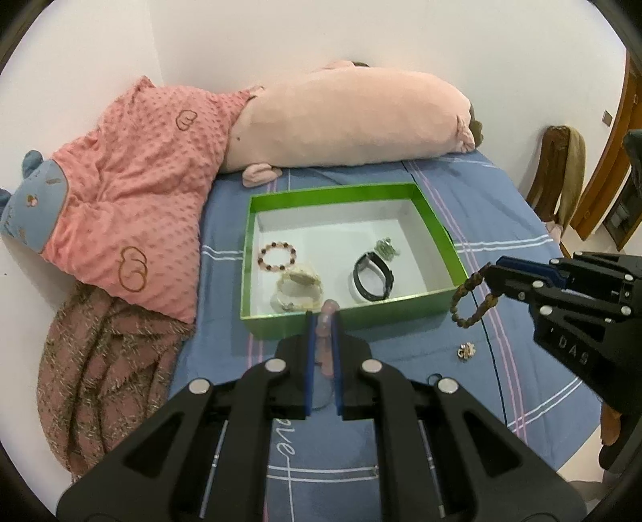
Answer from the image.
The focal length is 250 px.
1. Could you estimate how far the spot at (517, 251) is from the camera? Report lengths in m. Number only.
0.382
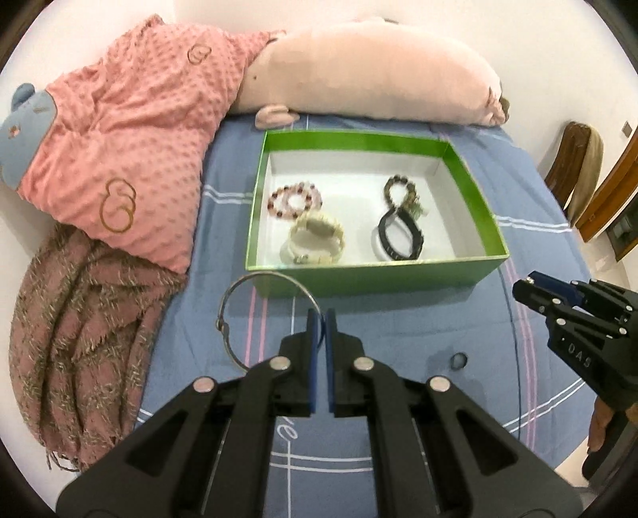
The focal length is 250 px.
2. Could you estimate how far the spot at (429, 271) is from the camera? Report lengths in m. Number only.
0.222
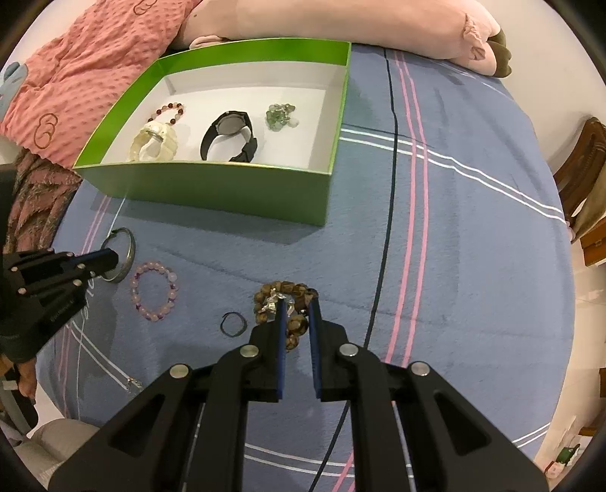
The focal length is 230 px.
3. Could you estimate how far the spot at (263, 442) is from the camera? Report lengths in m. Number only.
0.138
